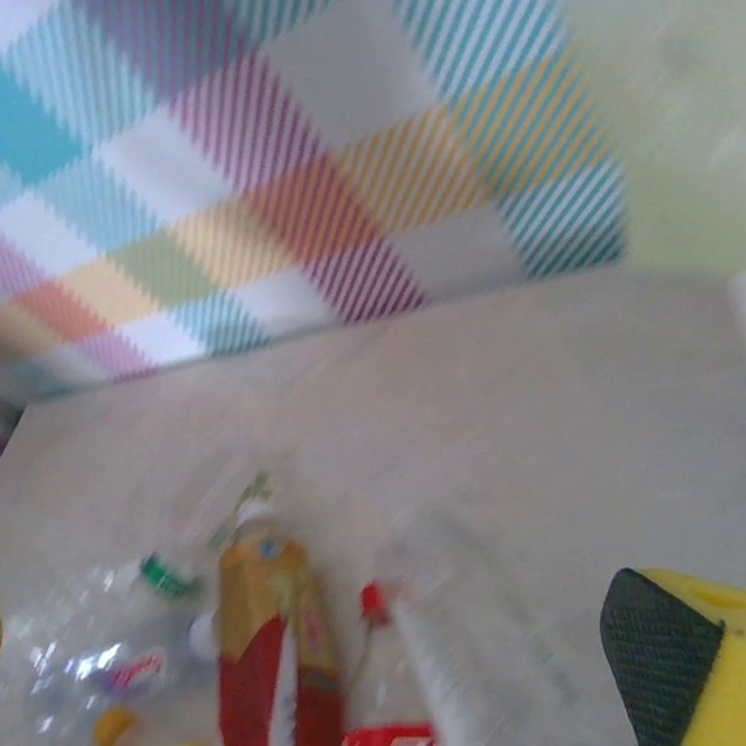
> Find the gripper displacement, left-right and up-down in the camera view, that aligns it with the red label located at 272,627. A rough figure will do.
Left: 1 cm, then down: 22 cm
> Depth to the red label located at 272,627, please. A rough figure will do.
37 cm
